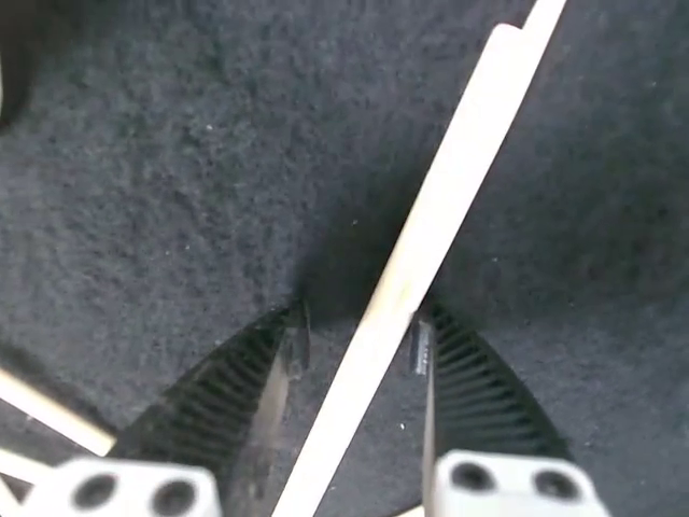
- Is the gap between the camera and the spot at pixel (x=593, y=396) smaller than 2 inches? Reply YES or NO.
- NO
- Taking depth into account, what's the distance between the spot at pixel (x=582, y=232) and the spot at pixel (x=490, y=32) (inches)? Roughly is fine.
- roughly 2 inches
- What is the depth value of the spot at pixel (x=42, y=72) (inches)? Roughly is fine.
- roughly 4 inches
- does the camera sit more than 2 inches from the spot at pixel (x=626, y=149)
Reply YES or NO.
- YES
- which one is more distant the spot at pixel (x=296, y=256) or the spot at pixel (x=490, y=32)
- the spot at pixel (x=296, y=256)
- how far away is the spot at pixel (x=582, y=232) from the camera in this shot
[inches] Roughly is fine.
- roughly 4 inches
